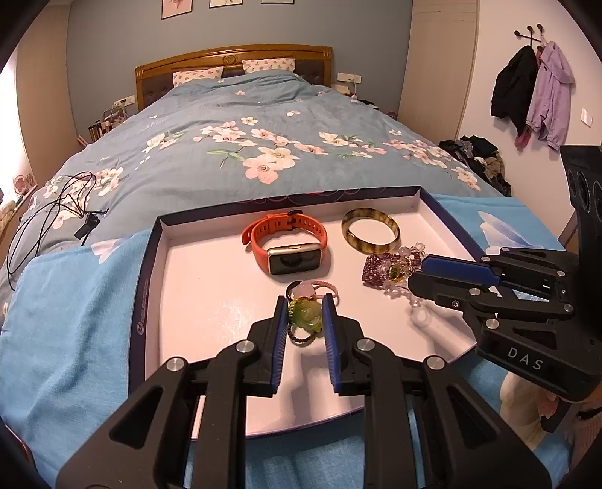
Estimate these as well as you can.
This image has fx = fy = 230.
the spot at pixel (409,347) depth value (centimeters):
14.6
camera depth of the spot at pixel (351,372) (centimeters):
7.0
deeper of the spot at pixel (479,239) and the spot at pixel (333,405):
spot at pixel (479,239)
the spot at pixel (260,122) vs the spot at pixel (464,348) closest:
spot at pixel (464,348)
the spot at pixel (305,177) range from camera (centimeters):
43.6
